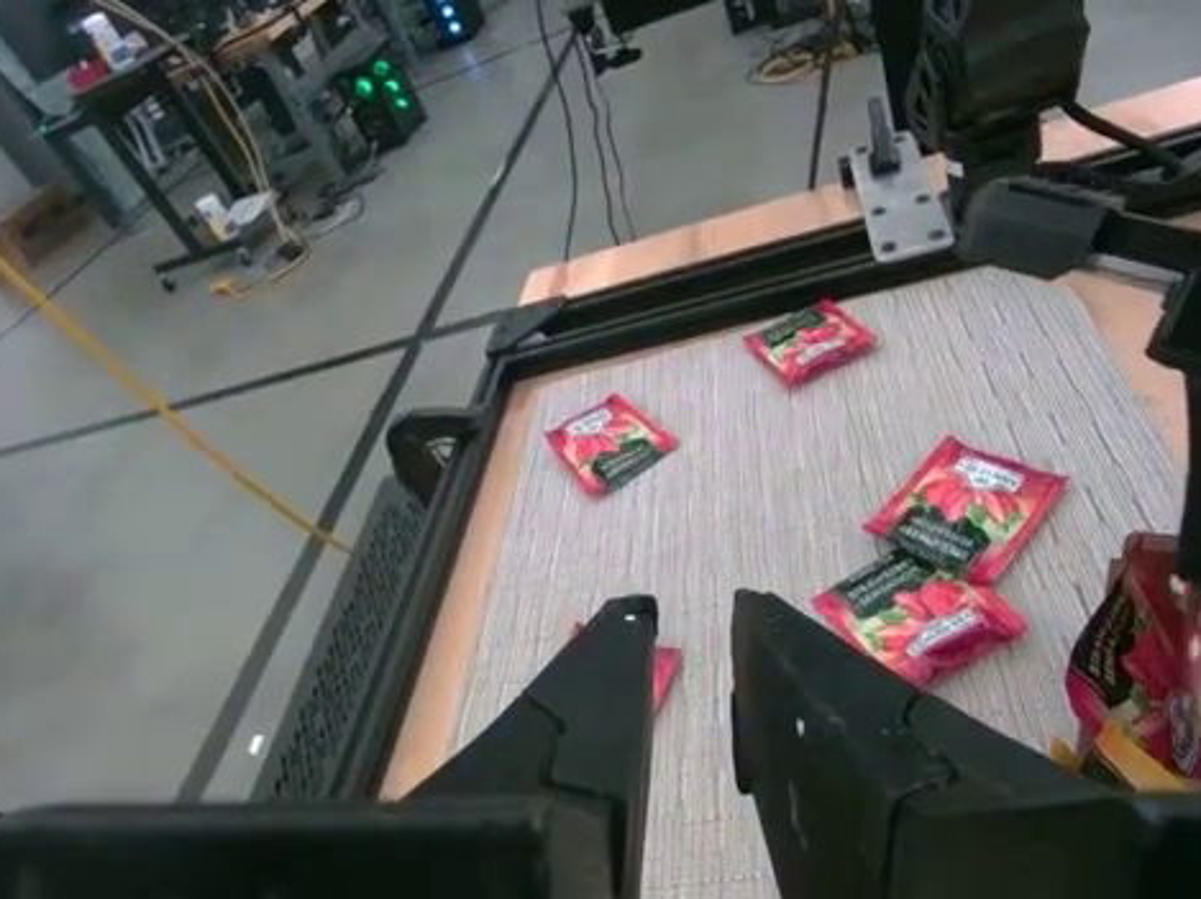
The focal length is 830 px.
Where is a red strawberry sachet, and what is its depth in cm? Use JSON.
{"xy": [1153, 669], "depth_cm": 26.4}
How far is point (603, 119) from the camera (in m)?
3.721
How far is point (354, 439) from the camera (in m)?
2.438
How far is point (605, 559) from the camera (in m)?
0.467
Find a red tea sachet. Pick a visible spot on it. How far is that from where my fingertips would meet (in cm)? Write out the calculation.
Where the fingertips would meet: pixel (683, 614), depth ≈ 11.0 cm
Red tea sachet: pixel (966, 513), depth ≈ 39.0 cm
Forward = object depth - fingertip depth = 39.0 - 11.0 = 28.0 cm
Right of the fingertips ≈ 16.0 cm
Down from the fingertips ≈ 0.2 cm
Straight-line distance = √(forward² + right² + down²) = √(28.0² + 16.0² + 0.2²) = 32.2 cm
